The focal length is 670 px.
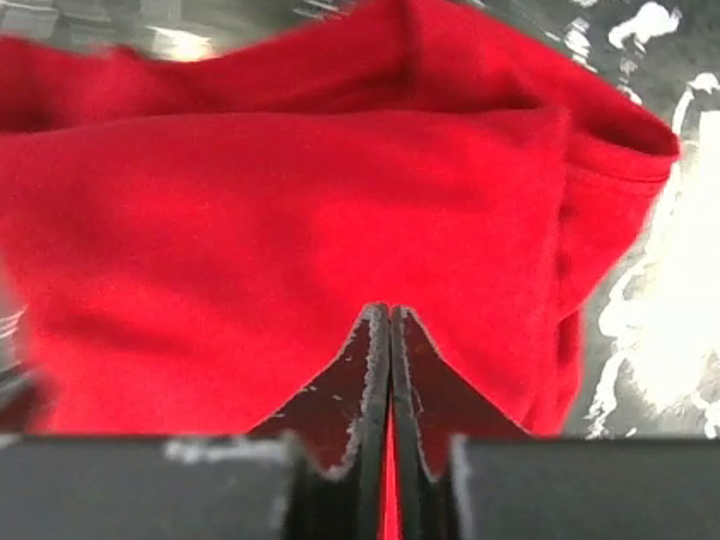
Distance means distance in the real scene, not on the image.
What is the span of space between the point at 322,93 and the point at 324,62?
0.034 feet

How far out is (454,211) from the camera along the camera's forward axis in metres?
0.208

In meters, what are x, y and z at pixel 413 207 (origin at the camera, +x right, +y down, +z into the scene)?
(0.017, -0.020, 0.208)

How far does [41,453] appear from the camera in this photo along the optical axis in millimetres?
35

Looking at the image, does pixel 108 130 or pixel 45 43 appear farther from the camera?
pixel 45 43

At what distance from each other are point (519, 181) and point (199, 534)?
18.5 centimetres

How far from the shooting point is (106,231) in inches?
8.37

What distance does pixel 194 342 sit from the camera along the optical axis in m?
0.219

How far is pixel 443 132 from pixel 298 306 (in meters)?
0.071

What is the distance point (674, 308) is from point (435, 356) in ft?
0.593

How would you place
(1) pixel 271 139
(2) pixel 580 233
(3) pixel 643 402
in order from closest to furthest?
1. (1) pixel 271 139
2. (2) pixel 580 233
3. (3) pixel 643 402

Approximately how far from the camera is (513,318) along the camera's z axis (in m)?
0.218

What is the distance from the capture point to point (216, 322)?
0.713ft

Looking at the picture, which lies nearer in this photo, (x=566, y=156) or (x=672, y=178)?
(x=566, y=156)

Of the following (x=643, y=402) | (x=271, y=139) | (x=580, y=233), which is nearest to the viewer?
(x=271, y=139)

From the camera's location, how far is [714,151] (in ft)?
0.767

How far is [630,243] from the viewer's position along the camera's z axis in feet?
0.760

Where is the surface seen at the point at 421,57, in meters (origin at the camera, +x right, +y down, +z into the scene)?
(0.020, -0.070, 0.218)

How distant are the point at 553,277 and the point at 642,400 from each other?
0.084m

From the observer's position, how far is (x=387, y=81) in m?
0.229

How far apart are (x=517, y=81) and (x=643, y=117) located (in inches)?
1.84

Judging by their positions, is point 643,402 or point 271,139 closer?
point 271,139

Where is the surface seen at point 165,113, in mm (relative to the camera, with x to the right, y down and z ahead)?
(-66, -53, 229)
